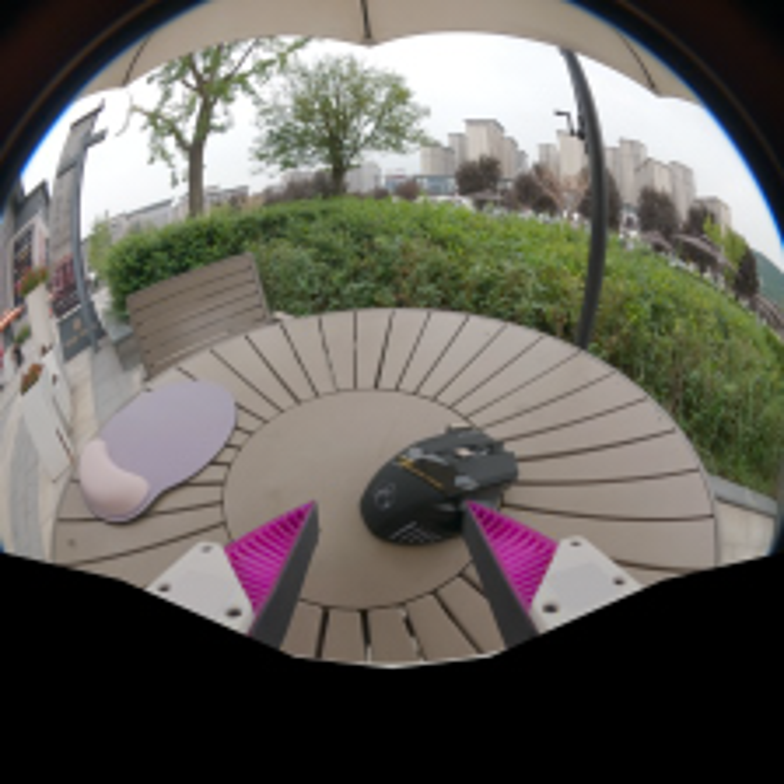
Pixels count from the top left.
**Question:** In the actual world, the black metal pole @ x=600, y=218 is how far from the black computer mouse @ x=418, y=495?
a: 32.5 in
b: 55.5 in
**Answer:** a

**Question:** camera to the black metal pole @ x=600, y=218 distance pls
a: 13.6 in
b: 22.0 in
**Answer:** b

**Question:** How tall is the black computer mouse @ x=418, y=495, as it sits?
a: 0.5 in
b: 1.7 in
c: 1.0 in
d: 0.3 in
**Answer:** b

